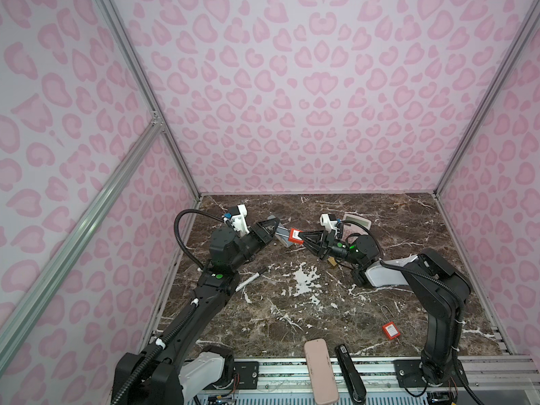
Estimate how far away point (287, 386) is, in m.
0.732
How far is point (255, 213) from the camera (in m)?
1.156
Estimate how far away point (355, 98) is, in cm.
92.9
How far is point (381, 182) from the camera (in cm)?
123.2
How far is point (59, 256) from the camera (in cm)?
56.2
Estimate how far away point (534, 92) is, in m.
0.757
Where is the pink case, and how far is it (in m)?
(324, 390), 0.702 m
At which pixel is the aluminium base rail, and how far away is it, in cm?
(513, 380), 74.0 cm
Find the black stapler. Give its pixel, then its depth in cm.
(354, 381), 70.4 cm
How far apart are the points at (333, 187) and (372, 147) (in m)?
0.272
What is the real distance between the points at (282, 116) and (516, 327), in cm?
109.0
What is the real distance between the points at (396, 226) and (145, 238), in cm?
98.8
